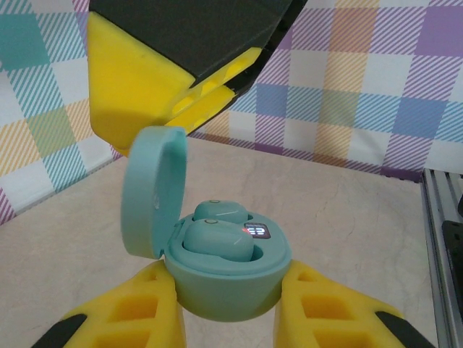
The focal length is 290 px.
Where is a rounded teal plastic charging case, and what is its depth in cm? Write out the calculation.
Position in the image: (228, 272)
Edges: (128, 162), (271, 307)
Span in the image = sqrt((271 - 128)**2 + (307 - 162)**2) = 204 px
True span ~ 5.3 cm
Distance = focal length * true span / span in the image = 290 * 5.3 / 204 = 7.5 cm
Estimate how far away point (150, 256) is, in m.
0.076
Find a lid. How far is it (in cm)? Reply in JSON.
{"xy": [153, 188], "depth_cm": 6.7}
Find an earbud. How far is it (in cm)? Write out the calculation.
Position in the image: (224, 239)
Edges: (186, 231), (253, 246)
Span in the image = sqrt((253 - 186)**2 + (246 - 231)**2) = 69 px
True span ~ 2.0 cm
Distance = focal length * true span / span in the image = 290 * 2.0 / 69 = 8.4 cm
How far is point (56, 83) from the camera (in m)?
0.593
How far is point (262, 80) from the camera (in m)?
0.766
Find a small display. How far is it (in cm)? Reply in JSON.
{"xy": [257, 230], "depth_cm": 9.8}
